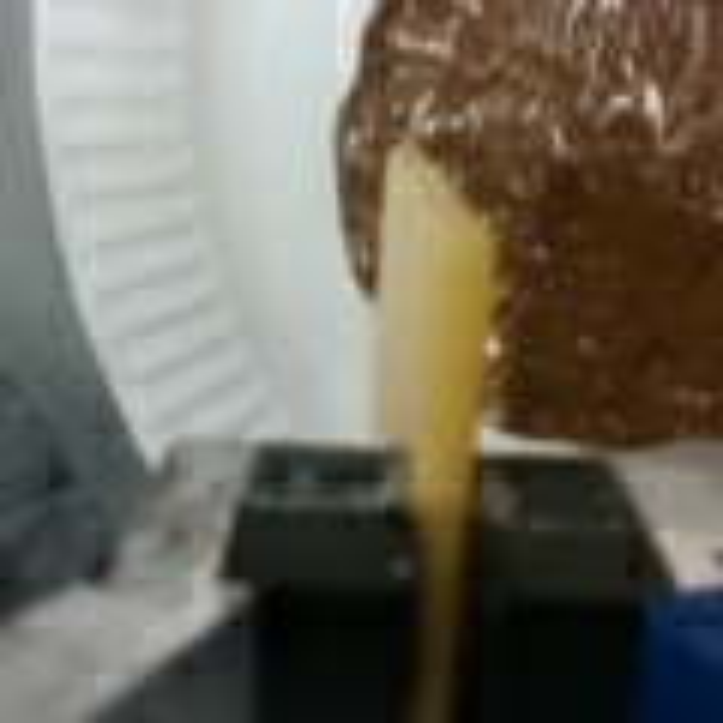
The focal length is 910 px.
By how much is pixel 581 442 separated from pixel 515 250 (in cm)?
2.9

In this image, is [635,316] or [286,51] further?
[286,51]

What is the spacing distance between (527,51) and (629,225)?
0.027 m

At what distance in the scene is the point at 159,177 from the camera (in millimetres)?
172

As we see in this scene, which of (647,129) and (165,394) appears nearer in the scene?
(647,129)

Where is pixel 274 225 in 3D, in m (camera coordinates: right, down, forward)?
(-0.022, -0.031, 0.171)

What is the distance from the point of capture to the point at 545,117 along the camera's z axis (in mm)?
124

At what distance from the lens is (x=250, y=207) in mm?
171

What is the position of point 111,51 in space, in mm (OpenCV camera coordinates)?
(-51, -61, 168)

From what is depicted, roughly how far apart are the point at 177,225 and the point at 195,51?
0.103 feet

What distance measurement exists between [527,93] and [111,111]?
3.34 inches

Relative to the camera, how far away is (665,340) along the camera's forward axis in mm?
123

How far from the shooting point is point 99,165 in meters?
0.174

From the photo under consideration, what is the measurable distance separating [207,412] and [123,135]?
0.177 ft

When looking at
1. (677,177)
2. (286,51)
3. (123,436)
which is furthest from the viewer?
(123,436)

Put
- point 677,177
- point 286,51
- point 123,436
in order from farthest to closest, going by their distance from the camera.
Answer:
1. point 123,436
2. point 286,51
3. point 677,177

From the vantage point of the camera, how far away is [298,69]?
16.3cm

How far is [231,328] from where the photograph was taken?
0.175 m

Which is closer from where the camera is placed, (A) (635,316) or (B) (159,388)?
(A) (635,316)

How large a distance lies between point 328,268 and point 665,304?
0.067 m

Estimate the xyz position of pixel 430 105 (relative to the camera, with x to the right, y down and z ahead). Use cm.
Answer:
(0.6, -4.0, 13.0)

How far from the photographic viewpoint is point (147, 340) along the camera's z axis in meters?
0.177

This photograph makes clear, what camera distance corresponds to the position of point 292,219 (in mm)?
169
